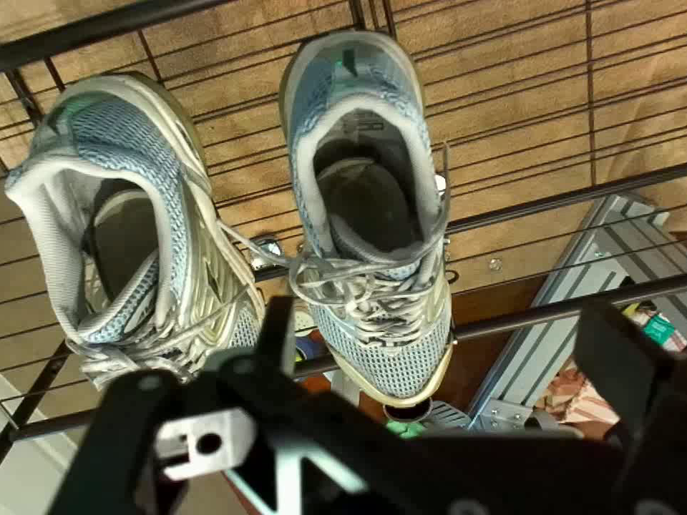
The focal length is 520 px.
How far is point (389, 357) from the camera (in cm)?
36.5
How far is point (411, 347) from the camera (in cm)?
35.8
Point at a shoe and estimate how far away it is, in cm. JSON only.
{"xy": [195, 294], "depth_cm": 30.6}
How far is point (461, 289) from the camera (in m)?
0.761
